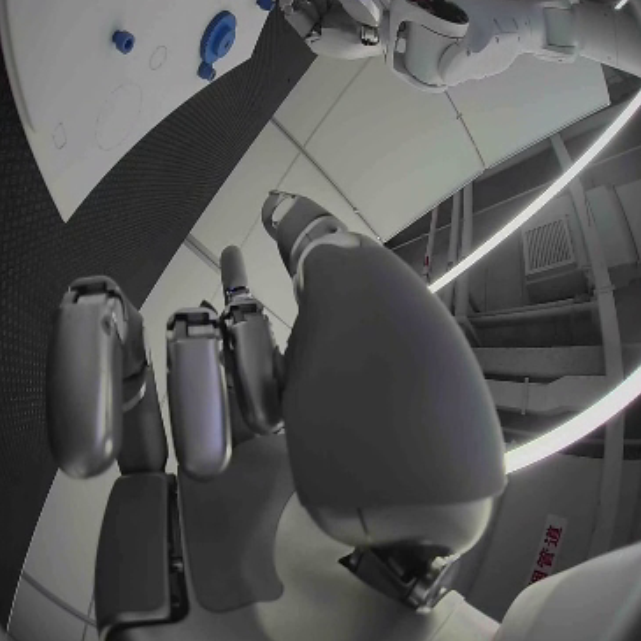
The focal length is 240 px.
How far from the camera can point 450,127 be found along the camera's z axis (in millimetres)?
1219

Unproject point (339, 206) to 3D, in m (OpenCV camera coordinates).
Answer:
(0.146, -0.652, 1.622)

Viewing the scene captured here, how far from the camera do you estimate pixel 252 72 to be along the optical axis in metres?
0.395

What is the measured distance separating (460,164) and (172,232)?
171.1 centimetres

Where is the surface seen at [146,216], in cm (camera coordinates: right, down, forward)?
(-33.8, -15.8, 36.5)

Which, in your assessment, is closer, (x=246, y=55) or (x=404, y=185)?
(x=246, y=55)

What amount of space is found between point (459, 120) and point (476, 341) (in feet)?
5.916

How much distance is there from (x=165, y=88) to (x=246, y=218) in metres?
1.071

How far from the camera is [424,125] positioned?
125.2 centimetres

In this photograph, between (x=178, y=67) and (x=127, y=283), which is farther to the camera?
(x=127, y=283)

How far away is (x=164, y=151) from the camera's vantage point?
0.288 meters

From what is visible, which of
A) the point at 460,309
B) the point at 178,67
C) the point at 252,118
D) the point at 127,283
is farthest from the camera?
the point at 460,309

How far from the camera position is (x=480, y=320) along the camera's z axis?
2170 millimetres

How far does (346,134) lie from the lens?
136.5 cm

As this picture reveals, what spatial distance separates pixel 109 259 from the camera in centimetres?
30.0

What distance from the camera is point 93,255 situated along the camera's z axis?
0.243 metres

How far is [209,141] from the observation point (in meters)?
0.449

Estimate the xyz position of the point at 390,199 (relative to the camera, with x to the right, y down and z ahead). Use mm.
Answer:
(507, -674, 1552)

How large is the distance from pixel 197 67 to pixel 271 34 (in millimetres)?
231

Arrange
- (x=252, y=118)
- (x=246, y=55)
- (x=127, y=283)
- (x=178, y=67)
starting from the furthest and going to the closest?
(x=252, y=118) → (x=127, y=283) → (x=246, y=55) → (x=178, y=67)

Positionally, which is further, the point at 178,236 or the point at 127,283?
the point at 178,236

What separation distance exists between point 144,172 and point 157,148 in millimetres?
37

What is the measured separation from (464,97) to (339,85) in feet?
2.718
